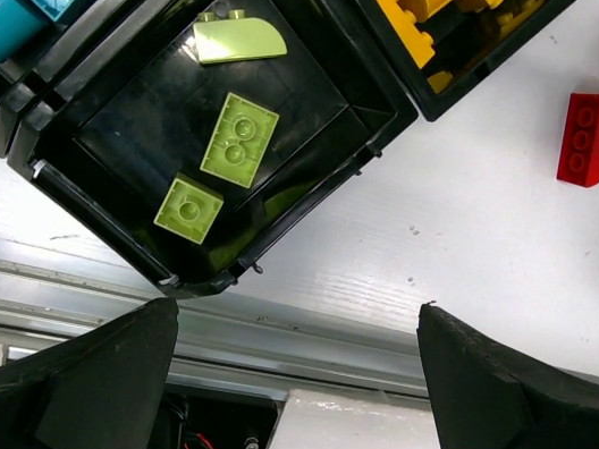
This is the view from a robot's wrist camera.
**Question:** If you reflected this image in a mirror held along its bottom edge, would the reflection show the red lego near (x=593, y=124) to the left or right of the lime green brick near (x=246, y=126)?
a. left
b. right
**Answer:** b

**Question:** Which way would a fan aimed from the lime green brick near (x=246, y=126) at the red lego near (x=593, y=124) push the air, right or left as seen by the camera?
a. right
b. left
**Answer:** a

